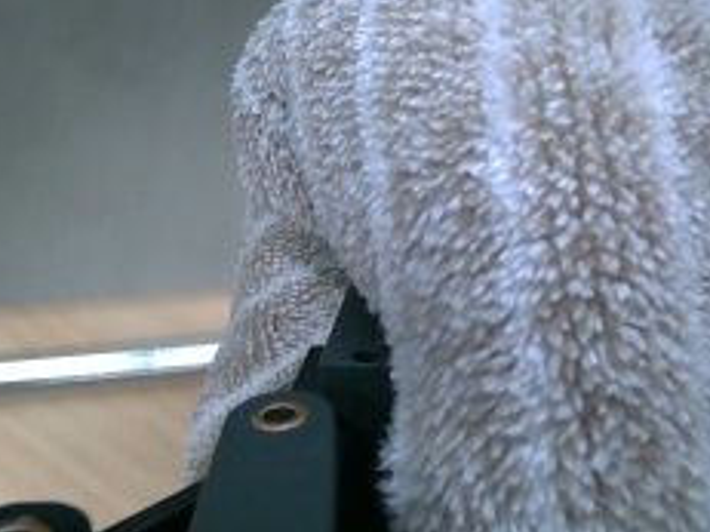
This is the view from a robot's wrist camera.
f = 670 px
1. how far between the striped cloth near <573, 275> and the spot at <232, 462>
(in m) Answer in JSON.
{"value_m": 0.038}
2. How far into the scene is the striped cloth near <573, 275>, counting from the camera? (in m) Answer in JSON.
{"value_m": 0.062}
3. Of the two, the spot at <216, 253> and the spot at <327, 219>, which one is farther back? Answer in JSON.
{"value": "spot at <216, 253>"}
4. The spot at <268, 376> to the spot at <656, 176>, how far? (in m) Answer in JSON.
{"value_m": 0.061}
